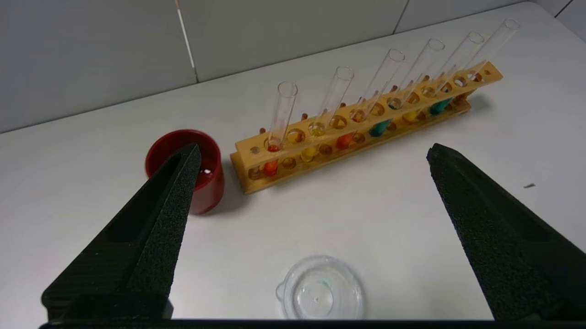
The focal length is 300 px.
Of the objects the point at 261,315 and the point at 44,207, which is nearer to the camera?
the point at 261,315

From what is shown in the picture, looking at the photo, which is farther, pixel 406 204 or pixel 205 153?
pixel 406 204

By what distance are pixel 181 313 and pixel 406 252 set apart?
292 millimetres

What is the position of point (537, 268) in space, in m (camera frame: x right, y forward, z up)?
(0.057, 0.068, -0.025)

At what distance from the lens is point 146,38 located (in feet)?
1.295

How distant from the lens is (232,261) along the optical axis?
0.370 meters

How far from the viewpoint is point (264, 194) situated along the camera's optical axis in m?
0.414

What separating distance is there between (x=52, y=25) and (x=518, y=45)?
808 millimetres

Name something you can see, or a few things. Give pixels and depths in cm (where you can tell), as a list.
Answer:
- yellow tube (310,152)
- dish (321,295): 35.9 cm

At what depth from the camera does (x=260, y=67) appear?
20.63 inches

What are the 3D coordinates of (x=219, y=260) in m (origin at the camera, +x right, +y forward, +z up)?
(-0.088, 0.369, -0.124)

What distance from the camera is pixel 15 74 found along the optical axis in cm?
36.6

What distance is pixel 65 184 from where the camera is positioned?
0.401 meters

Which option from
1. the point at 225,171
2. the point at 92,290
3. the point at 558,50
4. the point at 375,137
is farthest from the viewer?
the point at 558,50

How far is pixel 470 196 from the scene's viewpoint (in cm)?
9.4

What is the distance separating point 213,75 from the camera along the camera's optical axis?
498 mm

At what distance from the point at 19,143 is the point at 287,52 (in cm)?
43.2

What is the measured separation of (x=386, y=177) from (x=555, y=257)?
1.266ft
